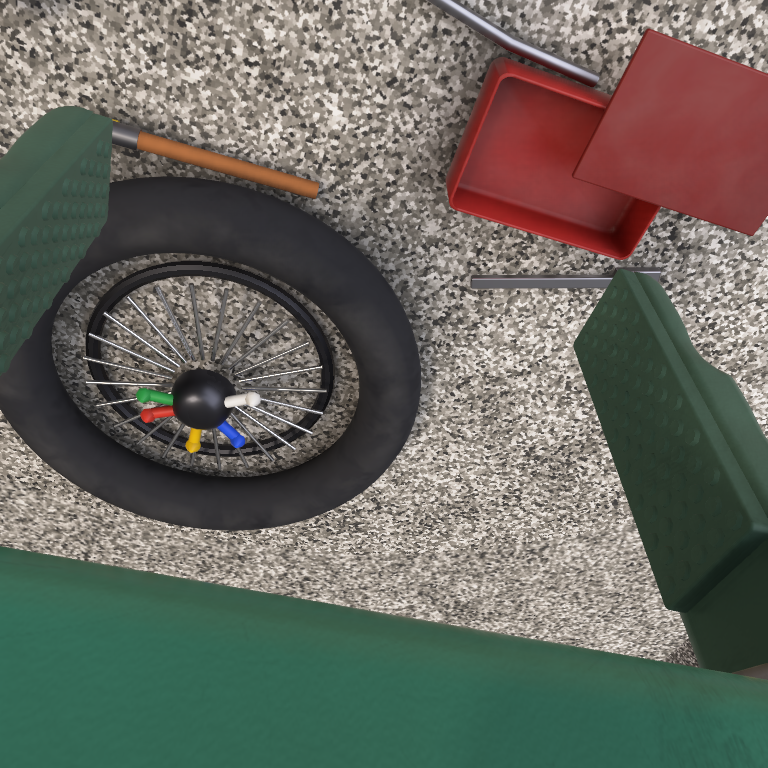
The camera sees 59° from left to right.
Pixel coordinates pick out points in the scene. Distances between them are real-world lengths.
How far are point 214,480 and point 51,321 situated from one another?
0.922ft

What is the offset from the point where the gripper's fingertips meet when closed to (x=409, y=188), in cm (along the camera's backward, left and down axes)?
(-49.8, -2.7, -15.4)

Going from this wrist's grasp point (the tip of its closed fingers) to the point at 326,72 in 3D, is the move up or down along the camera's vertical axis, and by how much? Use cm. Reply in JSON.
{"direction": "up", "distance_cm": 23.3}

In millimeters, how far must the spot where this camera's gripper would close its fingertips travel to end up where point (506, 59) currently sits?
489

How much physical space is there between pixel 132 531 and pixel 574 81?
0.80 metres

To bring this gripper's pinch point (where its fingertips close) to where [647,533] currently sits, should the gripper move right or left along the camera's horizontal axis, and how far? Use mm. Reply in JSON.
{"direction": "right", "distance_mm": 48}

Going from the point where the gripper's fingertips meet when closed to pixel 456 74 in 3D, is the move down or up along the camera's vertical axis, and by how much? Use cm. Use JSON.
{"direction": "up", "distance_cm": 23.2}

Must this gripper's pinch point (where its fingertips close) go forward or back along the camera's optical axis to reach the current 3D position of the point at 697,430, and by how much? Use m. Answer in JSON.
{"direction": "back", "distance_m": 0.034}

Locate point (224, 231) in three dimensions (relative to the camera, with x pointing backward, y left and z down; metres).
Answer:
(-0.596, 0.139, -0.133)

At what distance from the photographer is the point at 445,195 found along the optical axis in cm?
64.5

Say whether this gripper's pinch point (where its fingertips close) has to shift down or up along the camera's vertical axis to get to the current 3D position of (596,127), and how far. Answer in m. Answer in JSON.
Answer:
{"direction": "up", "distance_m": 0.178}

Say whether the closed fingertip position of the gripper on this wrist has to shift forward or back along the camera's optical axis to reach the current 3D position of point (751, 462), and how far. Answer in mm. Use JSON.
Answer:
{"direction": "back", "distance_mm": 40}

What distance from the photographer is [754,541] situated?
0.312 ft

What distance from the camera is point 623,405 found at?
132 millimetres

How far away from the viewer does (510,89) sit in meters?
0.58

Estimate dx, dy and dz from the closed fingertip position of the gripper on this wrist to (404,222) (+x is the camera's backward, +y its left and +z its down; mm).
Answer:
(-520, -23, -128)

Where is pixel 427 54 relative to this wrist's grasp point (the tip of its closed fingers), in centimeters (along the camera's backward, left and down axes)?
(-42.3, -3.9, -24.4)

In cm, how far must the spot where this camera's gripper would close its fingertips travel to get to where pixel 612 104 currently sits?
47.4

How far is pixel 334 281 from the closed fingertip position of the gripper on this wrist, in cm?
49.2

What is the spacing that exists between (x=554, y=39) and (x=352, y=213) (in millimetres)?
229
